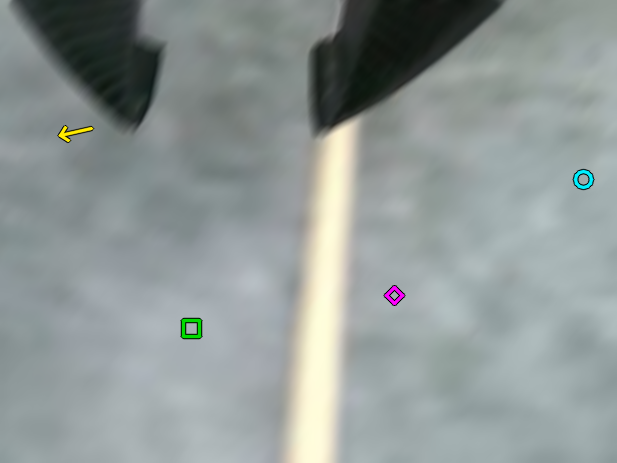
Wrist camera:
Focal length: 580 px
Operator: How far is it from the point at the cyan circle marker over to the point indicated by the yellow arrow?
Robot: Around 13.4 cm.
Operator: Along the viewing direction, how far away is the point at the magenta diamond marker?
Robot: Around 13.4 cm.
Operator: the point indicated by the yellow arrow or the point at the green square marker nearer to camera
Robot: The point at the green square marker.
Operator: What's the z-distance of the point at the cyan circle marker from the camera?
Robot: Around 14.3 cm.
